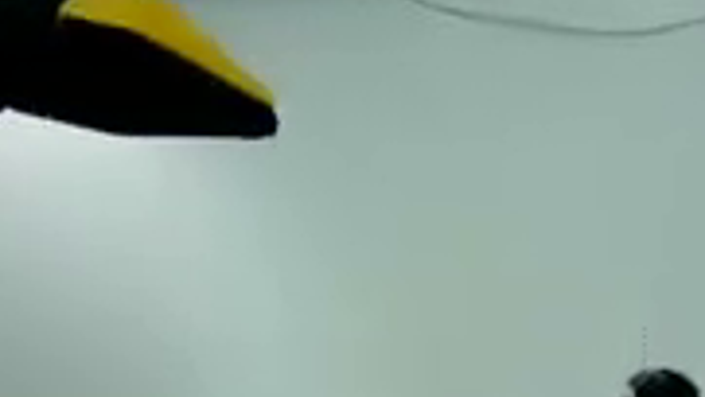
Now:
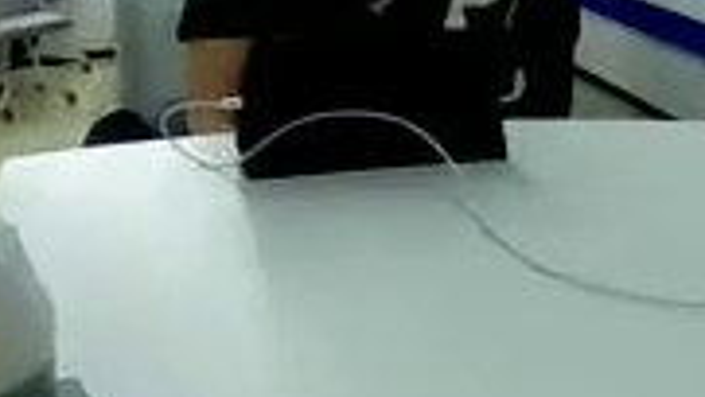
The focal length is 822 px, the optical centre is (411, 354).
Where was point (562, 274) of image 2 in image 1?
[487, 16]
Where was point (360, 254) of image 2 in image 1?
[262, 15]
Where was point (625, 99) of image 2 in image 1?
out of view
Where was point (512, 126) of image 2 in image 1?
out of view
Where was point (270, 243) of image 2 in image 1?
hidden
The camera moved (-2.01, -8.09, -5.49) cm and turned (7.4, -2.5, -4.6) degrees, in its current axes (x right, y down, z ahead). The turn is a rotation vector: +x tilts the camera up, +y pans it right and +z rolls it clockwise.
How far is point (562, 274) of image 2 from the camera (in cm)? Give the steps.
In image 1: (487, 16)
Lens distortion: too large to triangulate
Depth by eye ~ 52.3 cm
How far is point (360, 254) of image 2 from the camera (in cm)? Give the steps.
In image 1: (262, 15)
Lens distortion: too large to triangulate
Depth by eye ~ 53.0 cm
